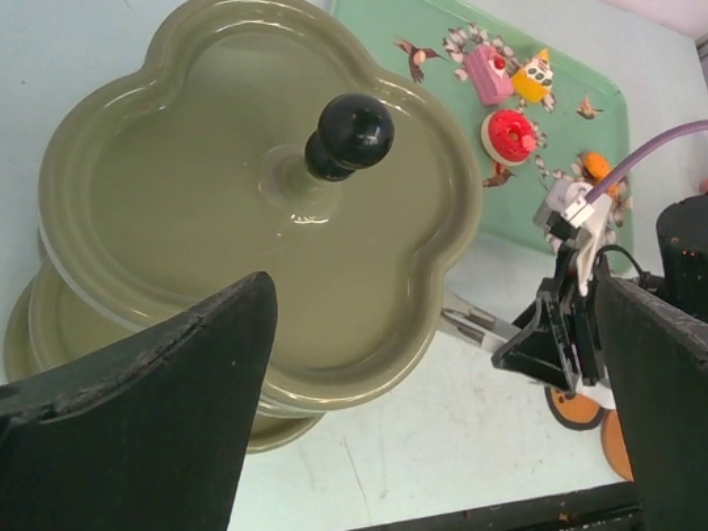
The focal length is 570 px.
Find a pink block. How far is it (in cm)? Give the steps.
Position in the image: (491, 79)
Edges: (476, 47), (503, 101)
Span in the image = sqrt((503 - 476)**2 + (101 - 47)**2) = 60 px
Actual span ~ 7.3 cm
Distance from the camera = focal length * actual span / span in the image = 570 * 7.3 / 60 = 69.3 cm
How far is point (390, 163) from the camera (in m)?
0.297
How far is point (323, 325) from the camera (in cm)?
25.3
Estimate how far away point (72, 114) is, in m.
0.218
